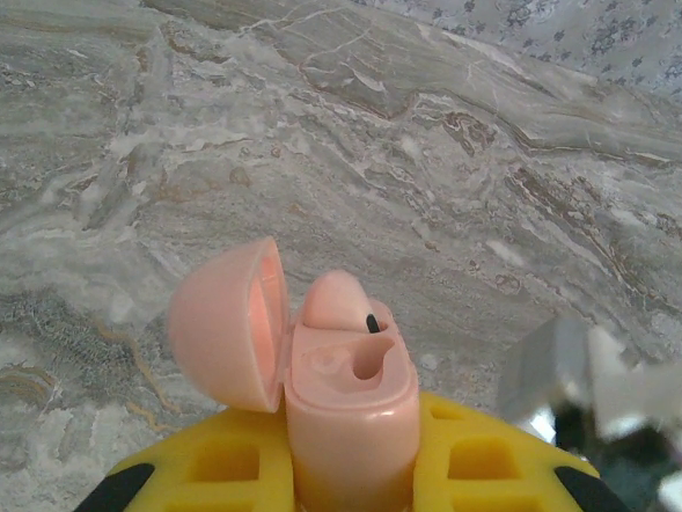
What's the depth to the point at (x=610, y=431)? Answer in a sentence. In this image, the depth of the point at (x=610, y=431) is roughly 10.2cm.
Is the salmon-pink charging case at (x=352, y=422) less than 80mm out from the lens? yes
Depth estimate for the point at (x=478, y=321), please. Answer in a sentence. The estimated depth of the point at (x=478, y=321) from the camera is 30.5cm.
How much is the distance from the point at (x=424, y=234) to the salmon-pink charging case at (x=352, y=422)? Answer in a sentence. The direct distance between the point at (x=424, y=234) and the salmon-pink charging case at (x=352, y=422) works out to 27.3cm.
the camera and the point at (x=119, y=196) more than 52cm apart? no
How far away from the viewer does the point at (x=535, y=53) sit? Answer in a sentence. The distance from the camera to the point at (x=535, y=53) is 51.8cm.
